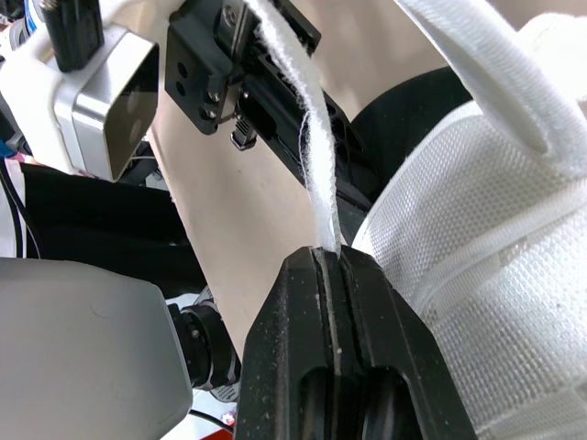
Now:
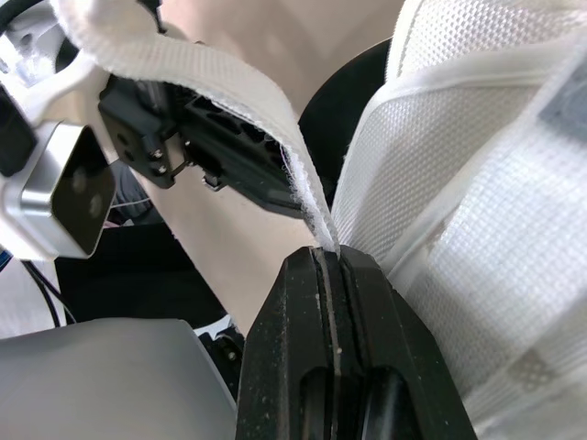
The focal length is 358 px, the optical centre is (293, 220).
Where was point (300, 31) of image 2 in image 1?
[383, 28]
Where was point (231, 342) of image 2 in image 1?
[197, 320]
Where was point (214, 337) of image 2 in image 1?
[180, 310]
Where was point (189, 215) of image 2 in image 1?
[196, 180]
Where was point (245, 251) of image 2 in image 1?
[250, 230]
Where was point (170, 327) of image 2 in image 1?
[142, 288]
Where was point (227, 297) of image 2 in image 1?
[213, 272]
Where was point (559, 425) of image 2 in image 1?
out of view
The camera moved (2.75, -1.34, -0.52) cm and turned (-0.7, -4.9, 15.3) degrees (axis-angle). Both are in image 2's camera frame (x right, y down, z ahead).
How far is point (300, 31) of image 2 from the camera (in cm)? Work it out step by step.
In image 1: (383, 28)
Lens distortion: small
Without the rotation = (383, 28) rotated by (0.7, 4.9, -15.3) degrees = (360, -3)
Parallax in x = 360 - 300 = 60 px
Pixels from centre = 360 - 293 = 67 px
Depth = (focal length * move right - pixels from centre * move ahead) / parallax = (358 * 2.75 - 67 * (-0.52)) / 60 = (984.5 - (-34.84)) / 60 = 1019.34 / 60 = 17.0 cm
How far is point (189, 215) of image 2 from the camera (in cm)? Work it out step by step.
In image 1: (196, 180)
Lens distortion: small
Without the rotation = (196, 180) rotated by (0.7, 4.9, -15.3) degrees = (220, 199)
Parallax in x = 220 - 189 = 31 px
Pixels from centre = 220 - 293 = -73 px
Depth = (focal length * move right - pixels from centre * move ahead) / parallax = (358 * 2.75 - (-73) * (-0.52)) / 31 = (984.5 - 37.96) / 31 = 946.54 / 31 = 30.5 cm
